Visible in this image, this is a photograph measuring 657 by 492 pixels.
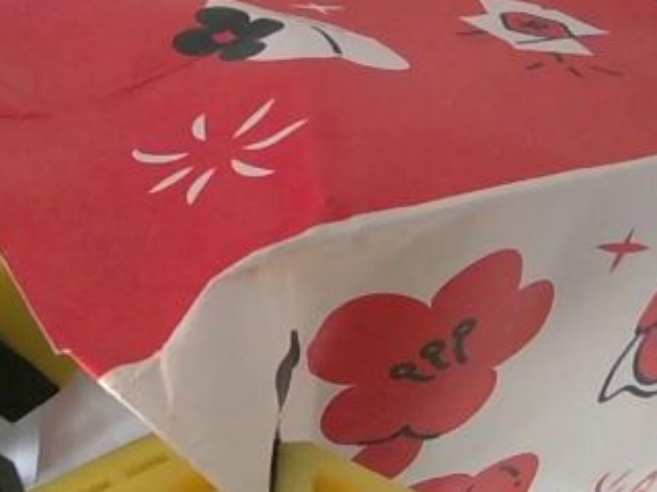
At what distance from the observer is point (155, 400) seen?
0.069 m

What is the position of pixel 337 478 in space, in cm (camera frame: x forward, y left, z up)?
(8.2, -0.1, -2.3)

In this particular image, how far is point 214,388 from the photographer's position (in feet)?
0.242

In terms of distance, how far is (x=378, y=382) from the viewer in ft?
0.363

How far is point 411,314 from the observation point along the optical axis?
106 mm

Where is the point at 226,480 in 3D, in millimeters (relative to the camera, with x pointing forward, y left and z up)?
(74, 9, -21)

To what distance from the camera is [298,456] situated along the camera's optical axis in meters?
0.086

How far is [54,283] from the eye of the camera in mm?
77

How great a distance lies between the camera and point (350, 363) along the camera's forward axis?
104mm

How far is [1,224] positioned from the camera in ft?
0.274

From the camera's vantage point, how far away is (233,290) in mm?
77
